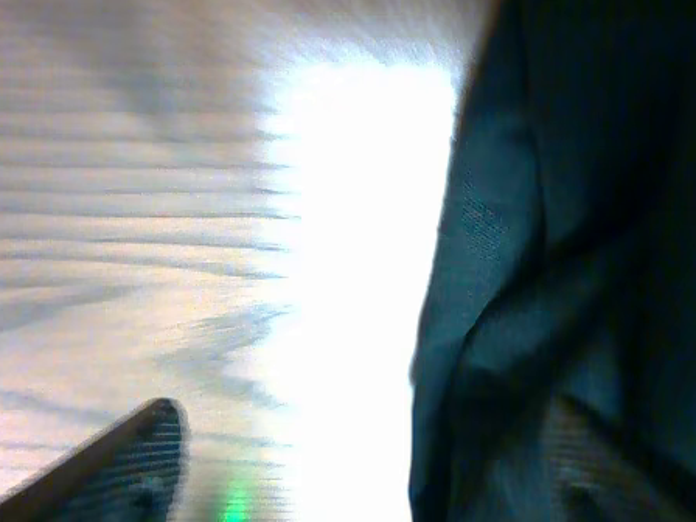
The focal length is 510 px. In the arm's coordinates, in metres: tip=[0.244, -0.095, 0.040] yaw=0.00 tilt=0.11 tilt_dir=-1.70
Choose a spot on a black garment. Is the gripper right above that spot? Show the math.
Black garment: at (639, 289)
Going straight down, the gripper lands at: (355, 262)
Error right in the image ≈ 0.067 m
Error up in the image ≈ 0.009 m, after correcting for the viewing angle (in raw pixels, the point is below the landing spot)
Image right, in the arm's axes = (cos(yaw), sin(yaw)) = (cos(0.00), sin(0.00)) = (1.000, 0.000)
Image up, in the arm's axes = (-sin(yaw), cos(yaw)) = (0.000, 1.000)
Move = error right × image right + error up × image up = 0.067 × (1.000, 0.000) + 0.009 × (0.000, 1.000) = (0.067, 0.009) m
Target = tip + move = (0.244, -0.095) + (0.067, 0.009) = (0.311, -0.086) m
Distance to move = √(0.067² + 0.009²) = 0.068 m
Lined up (within 0.02 m)? 0.068 ≥ 0.02, so no
